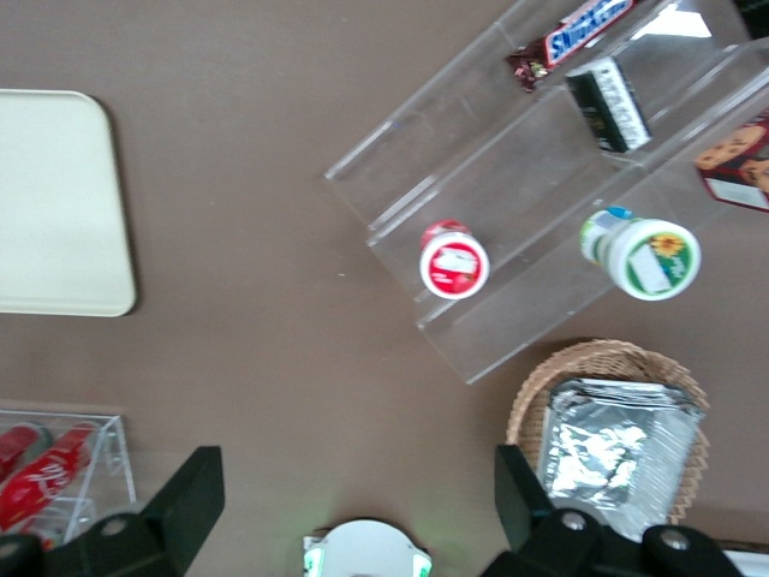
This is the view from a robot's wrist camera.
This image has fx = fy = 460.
Query: Determine whether the cookie box seen at (733, 167) is within 10 cm of the end-effector fingertips.
Result: No.
